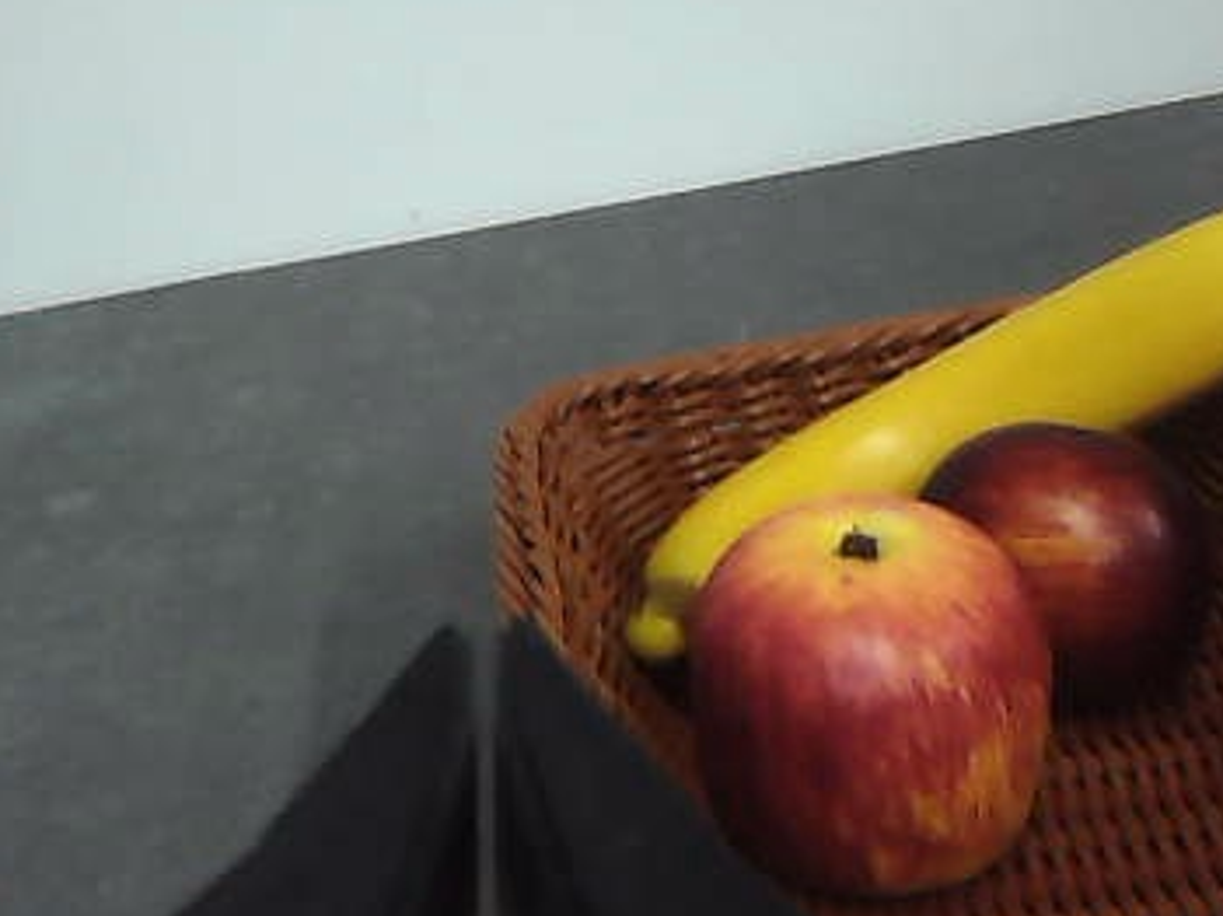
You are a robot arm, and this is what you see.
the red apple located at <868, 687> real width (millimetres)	66
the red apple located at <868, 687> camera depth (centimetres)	29
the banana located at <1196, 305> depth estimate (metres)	0.37
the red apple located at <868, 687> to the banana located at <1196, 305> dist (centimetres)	14
